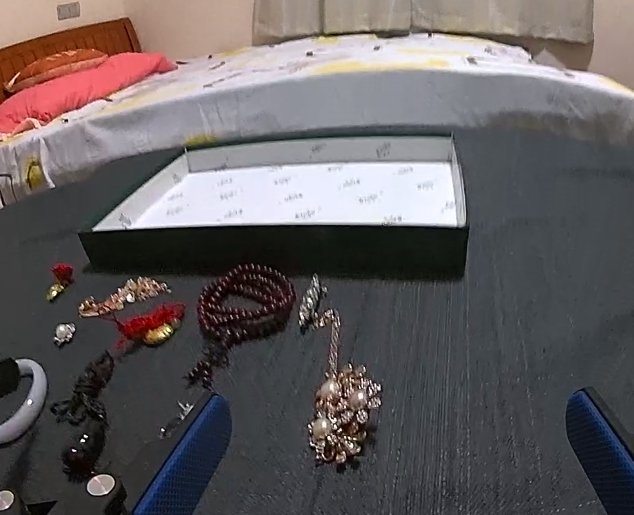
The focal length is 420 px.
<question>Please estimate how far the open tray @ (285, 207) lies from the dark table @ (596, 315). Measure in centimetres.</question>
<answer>27.3cm</answer>
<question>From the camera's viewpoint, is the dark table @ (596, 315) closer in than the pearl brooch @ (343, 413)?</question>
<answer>no</answer>
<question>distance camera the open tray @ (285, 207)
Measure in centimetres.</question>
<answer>38.0cm</answer>
